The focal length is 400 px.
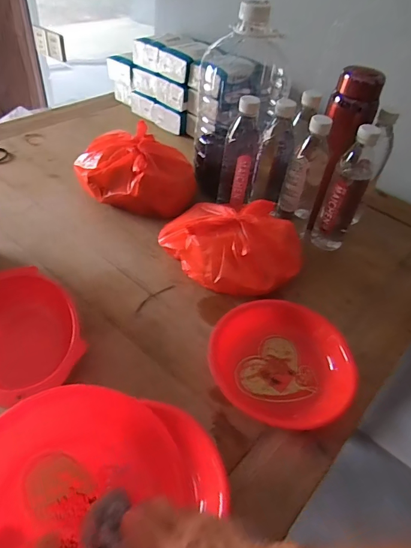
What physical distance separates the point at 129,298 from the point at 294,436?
30.6 cm

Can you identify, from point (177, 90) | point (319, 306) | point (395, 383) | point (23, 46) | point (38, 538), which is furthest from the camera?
point (23, 46)

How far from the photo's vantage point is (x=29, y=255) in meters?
0.66

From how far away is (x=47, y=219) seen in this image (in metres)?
0.72

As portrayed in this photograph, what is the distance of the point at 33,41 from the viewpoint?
1444 mm

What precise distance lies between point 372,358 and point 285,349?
0.14m

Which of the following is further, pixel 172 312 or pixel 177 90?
pixel 177 90

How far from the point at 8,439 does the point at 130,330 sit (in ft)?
0.90

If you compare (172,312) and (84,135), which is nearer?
(172,312)

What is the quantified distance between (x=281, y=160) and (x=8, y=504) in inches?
23.85

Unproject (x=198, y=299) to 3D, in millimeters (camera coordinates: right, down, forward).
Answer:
(-11, 40, 626)

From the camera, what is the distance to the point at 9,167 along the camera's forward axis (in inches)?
32.53

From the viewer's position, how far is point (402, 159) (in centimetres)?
106.8

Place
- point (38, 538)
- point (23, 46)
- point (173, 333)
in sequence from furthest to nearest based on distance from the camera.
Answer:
point (23, 46) > point (173, 333) > point (38, 538)

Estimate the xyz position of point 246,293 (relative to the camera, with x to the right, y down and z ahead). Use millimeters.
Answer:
(65, 31, 633)

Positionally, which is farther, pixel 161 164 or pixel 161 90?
pixel 161 90

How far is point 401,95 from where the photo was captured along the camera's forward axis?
102.9cm

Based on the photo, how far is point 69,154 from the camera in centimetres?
87.4

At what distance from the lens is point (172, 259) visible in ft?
2.22

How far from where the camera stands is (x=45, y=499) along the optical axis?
32.2 centimetres

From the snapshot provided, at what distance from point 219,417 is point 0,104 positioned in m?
1.91

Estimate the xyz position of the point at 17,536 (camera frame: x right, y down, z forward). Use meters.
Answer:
(-0.140, 0.195, 0.298)

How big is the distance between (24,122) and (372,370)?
0.95 meters
